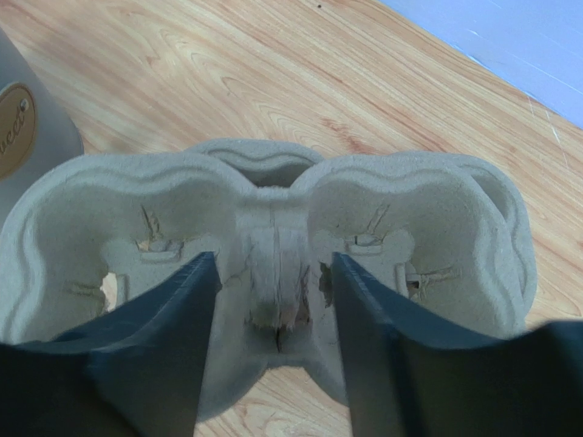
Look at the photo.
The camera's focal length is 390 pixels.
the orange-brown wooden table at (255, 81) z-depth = 0.301m
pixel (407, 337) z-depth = 0.069m
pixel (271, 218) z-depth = 0.138m
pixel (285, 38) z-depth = 0.317m
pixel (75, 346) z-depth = 0.059m
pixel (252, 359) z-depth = 0.138m
